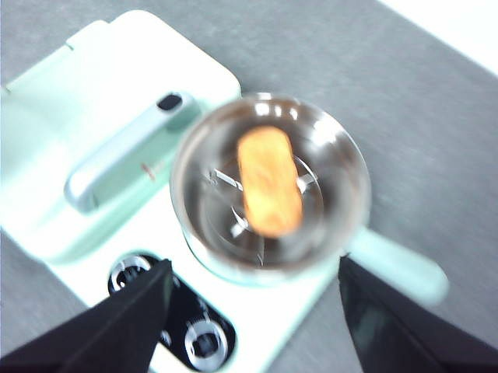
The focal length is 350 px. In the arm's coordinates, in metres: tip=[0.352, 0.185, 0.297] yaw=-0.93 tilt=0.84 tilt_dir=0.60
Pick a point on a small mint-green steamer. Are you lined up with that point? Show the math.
Small mint-green steamer: at (222, 260)
Spot straight below the gripper: (241, 325)
Error right in the image ≈ -0.017 m
Error up in the image ≈ 0.033 m
Image right, in the arm's axes = (cos(yaw), sin(yaw)) = (cos(-0.93), sin(-0.93)) = (0.598, -0.802)
Image up, in the arm's axes = (-sin(yaw), cos(yaw)) = (0.802, 0.598)
Move = error right * image right + error up * image up = -0.017 * (0.598, -0.802) + 0.033 * (0.802, 0.598) = (0.016, 0.033) m
New position = tip + move = (0.352, 0.185) + (0.016, 0.033) = (0.368, 0.218) m
Length of the move = sqrt(0.016^2 + 0.033^2) = 0.037 m
Lined up (within 0.02 m)? 0.037 >= 0.02, so no
